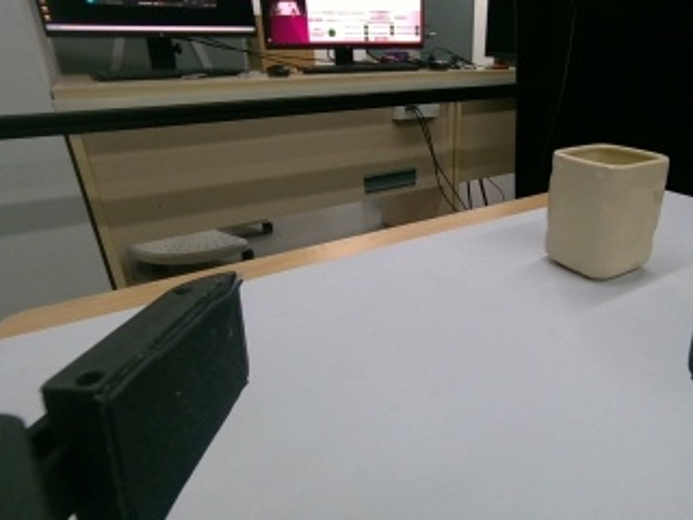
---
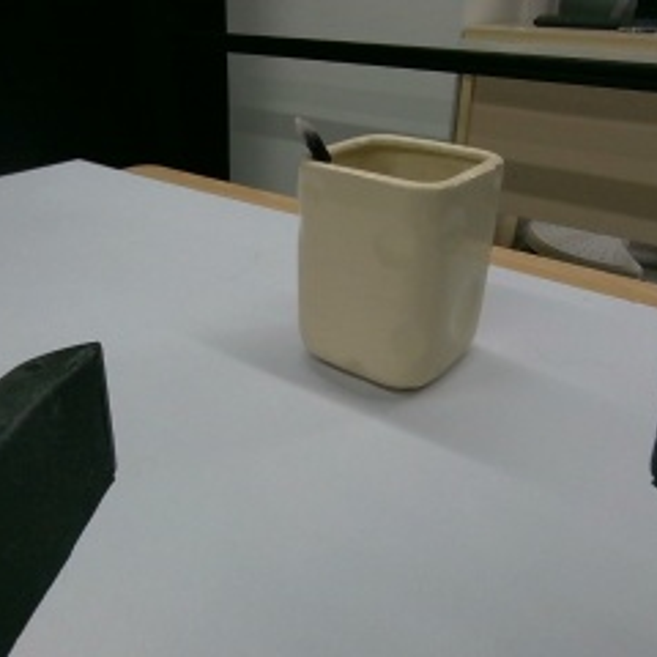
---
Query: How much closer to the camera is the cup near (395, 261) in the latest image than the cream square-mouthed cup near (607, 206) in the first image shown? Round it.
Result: 14 centimetres.
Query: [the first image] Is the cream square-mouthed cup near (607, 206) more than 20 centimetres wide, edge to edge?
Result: No.
